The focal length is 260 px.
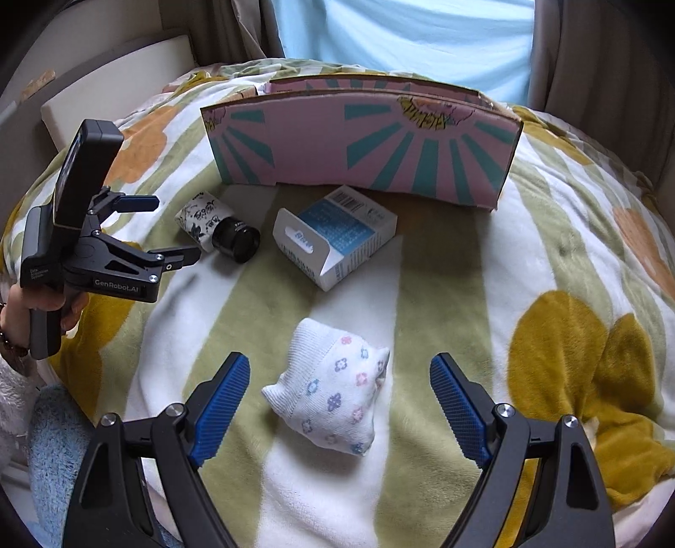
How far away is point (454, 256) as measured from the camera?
0.206 metres

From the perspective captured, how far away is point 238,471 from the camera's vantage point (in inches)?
4.65

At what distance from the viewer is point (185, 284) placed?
0.678 feet

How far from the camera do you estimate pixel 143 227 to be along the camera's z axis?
0.248m

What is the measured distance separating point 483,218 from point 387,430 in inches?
8.28

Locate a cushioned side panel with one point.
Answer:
[105,97]

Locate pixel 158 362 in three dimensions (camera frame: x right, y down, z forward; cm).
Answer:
(-14.1, 5.8, 16.2)

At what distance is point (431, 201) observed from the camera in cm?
23.7

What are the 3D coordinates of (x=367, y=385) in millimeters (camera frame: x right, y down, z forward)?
(14, 48, 122)

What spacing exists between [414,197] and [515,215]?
113 mm

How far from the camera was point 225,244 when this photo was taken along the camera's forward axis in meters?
0.211

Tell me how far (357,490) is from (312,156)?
0.267 m

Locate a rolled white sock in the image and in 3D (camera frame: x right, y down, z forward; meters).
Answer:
[333,396], at (-0.002, 0.051, 0.115)

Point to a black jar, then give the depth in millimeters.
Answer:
[236, 240], 208 millimeters

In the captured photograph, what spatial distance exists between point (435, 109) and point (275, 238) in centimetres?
17.5

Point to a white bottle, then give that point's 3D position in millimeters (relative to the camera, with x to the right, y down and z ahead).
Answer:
(202, 219), at (-133, -67, 224)

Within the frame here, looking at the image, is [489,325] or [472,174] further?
[472,174]

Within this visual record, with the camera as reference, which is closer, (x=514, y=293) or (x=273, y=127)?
(x=514, y=293)

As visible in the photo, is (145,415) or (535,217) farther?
(535,217)

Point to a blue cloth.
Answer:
(401, 33)

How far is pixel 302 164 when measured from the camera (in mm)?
236

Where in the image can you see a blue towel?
(55, 442)

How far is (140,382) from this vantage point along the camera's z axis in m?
0.152
